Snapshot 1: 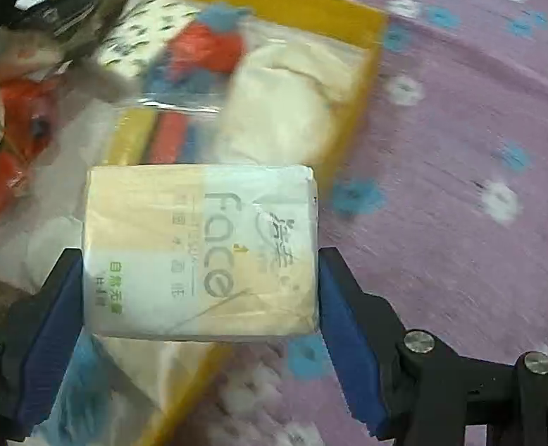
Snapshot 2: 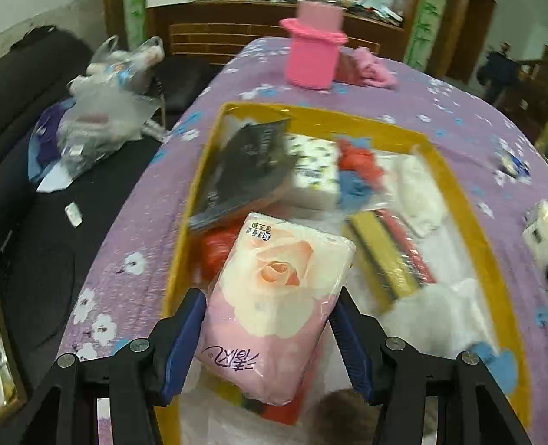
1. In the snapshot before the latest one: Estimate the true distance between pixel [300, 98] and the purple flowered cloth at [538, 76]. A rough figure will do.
Approx. 18 cm.
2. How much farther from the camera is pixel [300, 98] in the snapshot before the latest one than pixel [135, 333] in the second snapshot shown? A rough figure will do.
7 cm.
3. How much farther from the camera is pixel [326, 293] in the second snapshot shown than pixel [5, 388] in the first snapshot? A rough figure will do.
5 cm.
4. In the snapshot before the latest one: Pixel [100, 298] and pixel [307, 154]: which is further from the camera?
Pixel [307, 154].
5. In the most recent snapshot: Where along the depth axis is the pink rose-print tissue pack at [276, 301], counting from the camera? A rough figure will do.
Approx. 11 cm.
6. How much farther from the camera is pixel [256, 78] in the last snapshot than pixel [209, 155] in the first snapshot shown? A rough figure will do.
17 cm.
